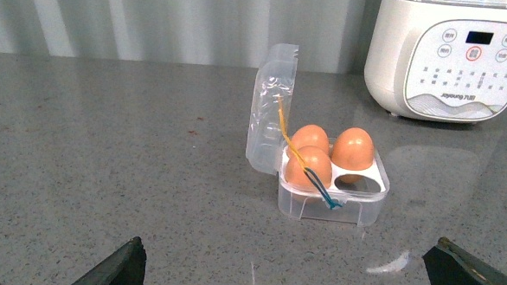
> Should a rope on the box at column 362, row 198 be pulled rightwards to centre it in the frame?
No
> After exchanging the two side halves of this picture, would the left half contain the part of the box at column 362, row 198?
Yes
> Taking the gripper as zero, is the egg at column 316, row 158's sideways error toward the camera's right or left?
Right
